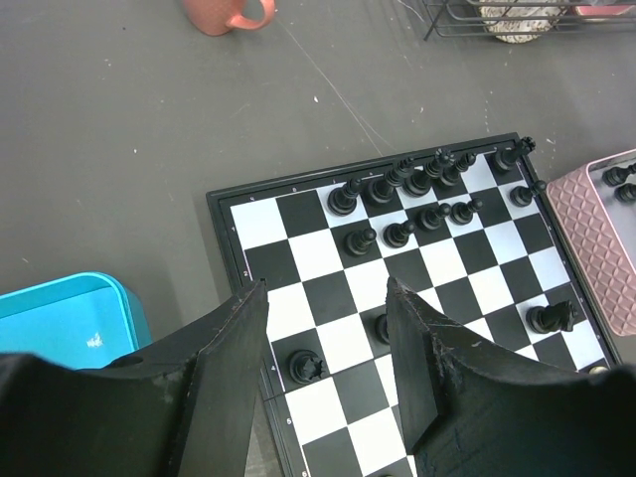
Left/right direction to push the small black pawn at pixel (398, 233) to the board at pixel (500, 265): right.
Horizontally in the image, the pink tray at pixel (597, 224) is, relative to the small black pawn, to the right.
